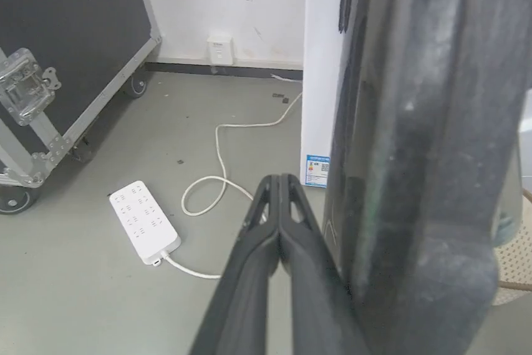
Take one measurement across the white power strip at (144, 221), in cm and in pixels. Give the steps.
True span ≈ 9.4 cm
Endpoints: (126, 232), (162, 212)
Span in pixels = √((162 − 126)² + (232 − 212)²) = 41 px
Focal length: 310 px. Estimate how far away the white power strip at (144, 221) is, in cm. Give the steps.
Distance = focal length × true span / span in pixels = 310 × 9.4 / 41 = 71.1 cm
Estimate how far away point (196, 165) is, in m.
0.905
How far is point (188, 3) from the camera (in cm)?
105.9
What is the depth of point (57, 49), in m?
0.709
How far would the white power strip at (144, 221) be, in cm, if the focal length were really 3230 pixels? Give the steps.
Distance = focal length × true span / span in pixels = 3230 × 9.4 / 41 = 740.5 cm
